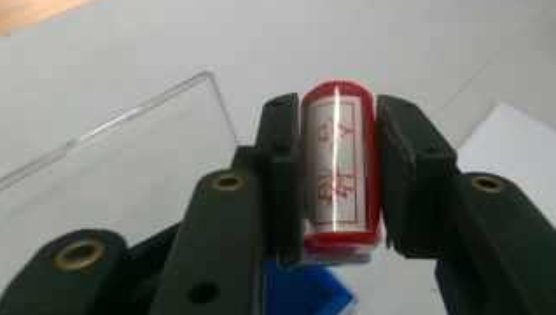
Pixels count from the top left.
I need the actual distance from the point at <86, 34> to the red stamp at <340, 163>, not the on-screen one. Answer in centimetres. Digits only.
31.8
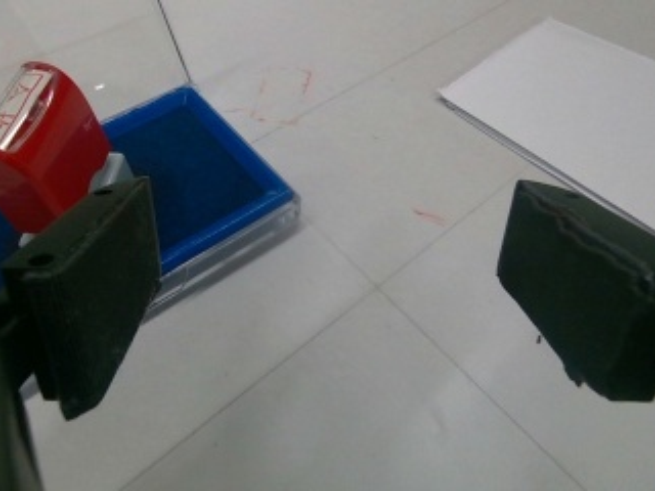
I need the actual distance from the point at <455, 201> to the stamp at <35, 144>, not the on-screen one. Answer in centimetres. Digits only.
15.5
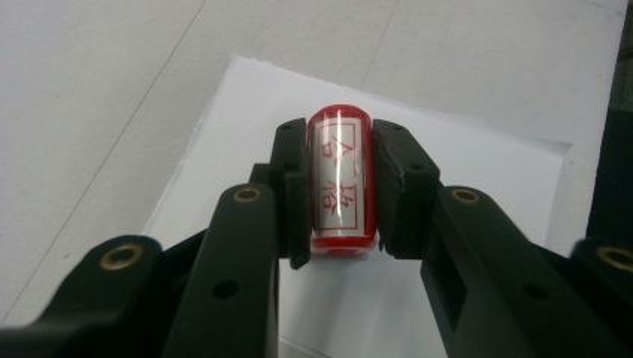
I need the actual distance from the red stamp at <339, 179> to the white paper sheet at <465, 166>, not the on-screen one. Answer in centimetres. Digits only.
7.0
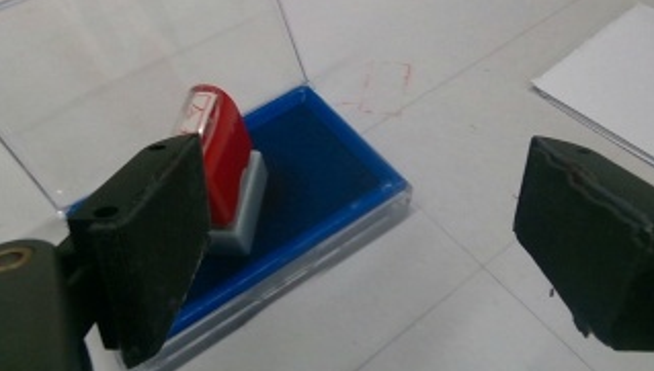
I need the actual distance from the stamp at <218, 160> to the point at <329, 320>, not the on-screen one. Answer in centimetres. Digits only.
7.7
